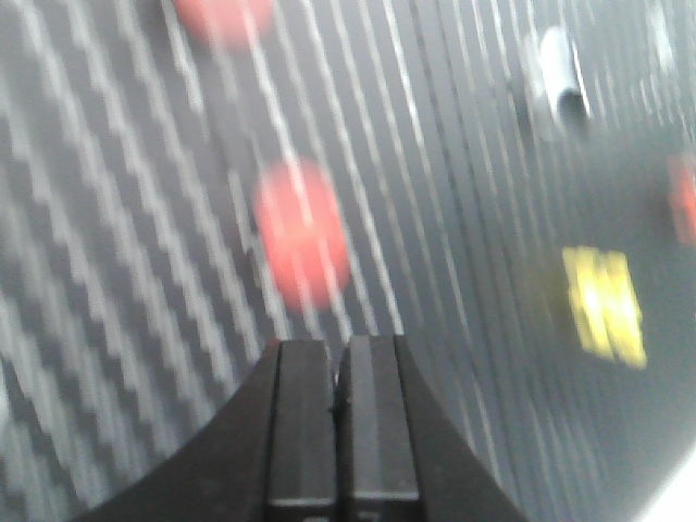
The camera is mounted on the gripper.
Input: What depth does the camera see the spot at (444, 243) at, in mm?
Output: 305
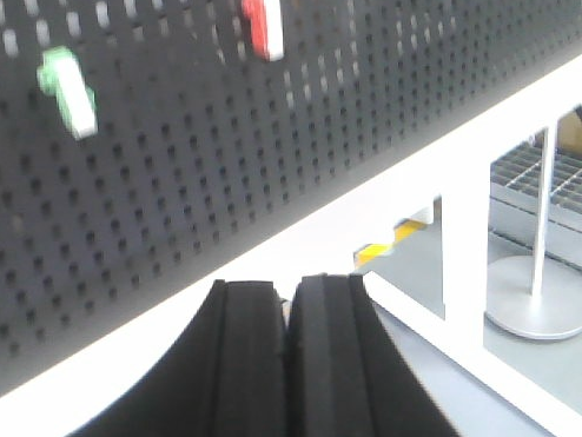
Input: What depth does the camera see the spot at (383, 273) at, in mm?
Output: 1651
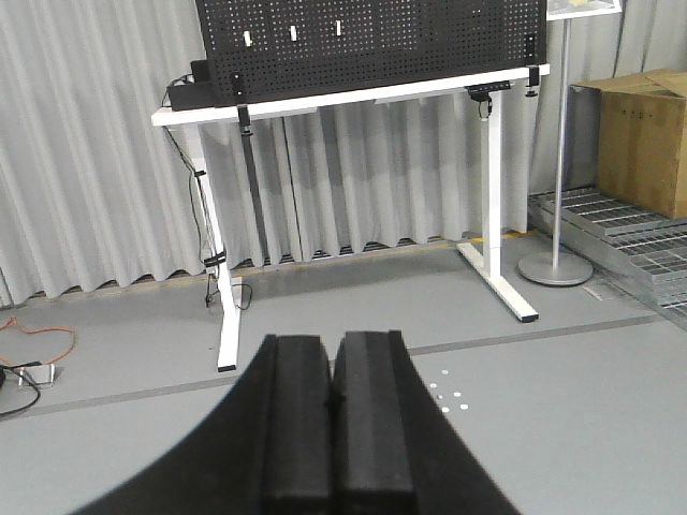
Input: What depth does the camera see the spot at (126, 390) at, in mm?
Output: 1697
